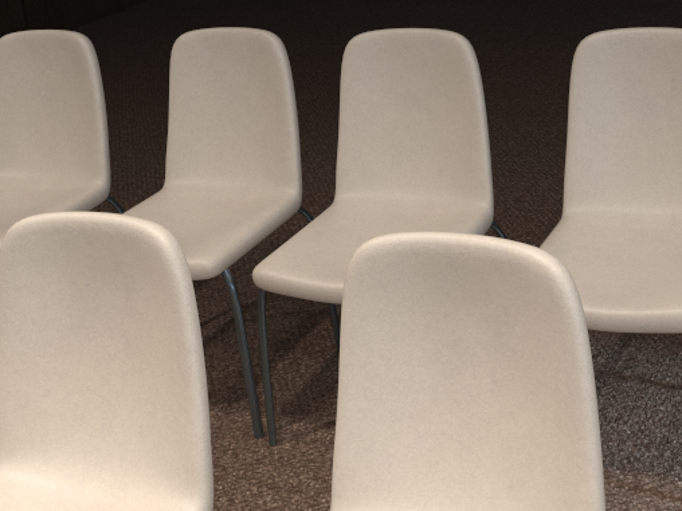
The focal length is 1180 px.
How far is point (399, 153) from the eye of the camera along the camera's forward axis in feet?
9.93

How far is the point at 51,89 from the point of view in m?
3.54

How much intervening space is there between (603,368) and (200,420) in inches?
55.7

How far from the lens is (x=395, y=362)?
1.82 meters

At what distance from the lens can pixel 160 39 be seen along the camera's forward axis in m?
7.32

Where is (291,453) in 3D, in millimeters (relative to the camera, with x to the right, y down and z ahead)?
(-108, 451, 2962)

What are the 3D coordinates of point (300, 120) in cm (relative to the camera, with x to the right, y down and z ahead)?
(-19, -61, 538)

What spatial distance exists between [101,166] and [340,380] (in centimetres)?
179

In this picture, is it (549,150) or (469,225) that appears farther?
(549,150)

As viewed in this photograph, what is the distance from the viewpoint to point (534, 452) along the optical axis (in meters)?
1.74

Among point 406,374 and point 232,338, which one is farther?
point 232,338

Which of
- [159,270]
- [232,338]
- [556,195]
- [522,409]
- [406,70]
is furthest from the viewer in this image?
[556,195]

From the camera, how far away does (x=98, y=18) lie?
321 inches

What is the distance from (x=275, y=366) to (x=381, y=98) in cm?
81

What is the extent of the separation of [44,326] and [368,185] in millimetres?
1137

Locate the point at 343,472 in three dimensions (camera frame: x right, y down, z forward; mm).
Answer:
(8, 314, 1876)

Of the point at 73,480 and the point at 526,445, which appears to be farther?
the point at 73,480

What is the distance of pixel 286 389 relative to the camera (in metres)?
3.23

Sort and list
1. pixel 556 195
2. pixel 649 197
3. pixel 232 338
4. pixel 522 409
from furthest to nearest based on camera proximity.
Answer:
pixel 556 195 → pixel 232 338 → pixel 649 197 → pixel 522 409

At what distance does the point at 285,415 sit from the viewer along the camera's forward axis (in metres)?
3.12

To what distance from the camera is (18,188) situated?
358 centimetres

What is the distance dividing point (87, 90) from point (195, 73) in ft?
1.17

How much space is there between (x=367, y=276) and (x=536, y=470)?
359 millimetres
